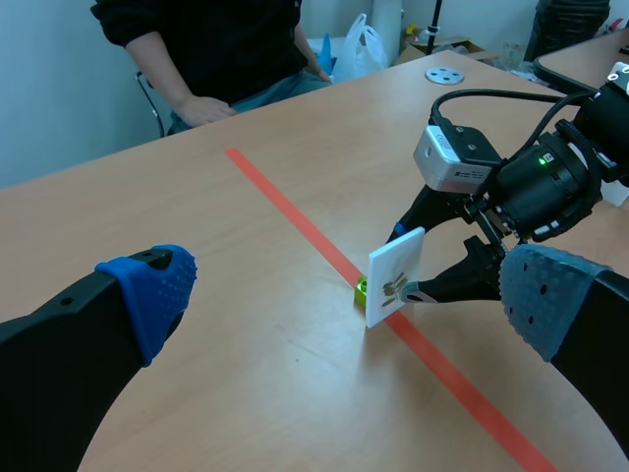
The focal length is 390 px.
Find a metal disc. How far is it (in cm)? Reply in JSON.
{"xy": [446, 76], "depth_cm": 78.3}
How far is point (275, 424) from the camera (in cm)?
31.2
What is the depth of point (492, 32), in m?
2.63
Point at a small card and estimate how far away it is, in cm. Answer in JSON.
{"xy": [394, 263], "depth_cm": 33.4}
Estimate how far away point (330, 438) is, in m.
0.30
